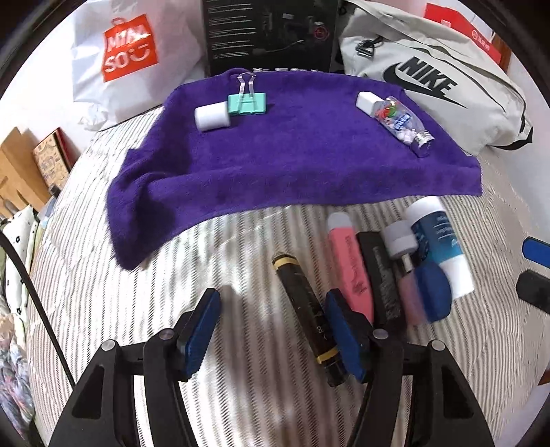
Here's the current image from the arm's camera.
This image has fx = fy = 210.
The distance between the lens and the white tape roll at (212,117) is 18.1 centimetres.
The distance between the lens and the point at (264,418) is 8.7 centimetres.
The distance between the lens and the blue-and-white bottle at (440,241) is 10.6 centimetres.
The distance between the lens and the purple towel at (292,165) is 12.5 centimetres.
The distance between the lens and the black gold-banded tube at (299,292) is 11.3 centimetres.
The distance between the lens and the pink tube at (349,261) is 12.2 centimetres.
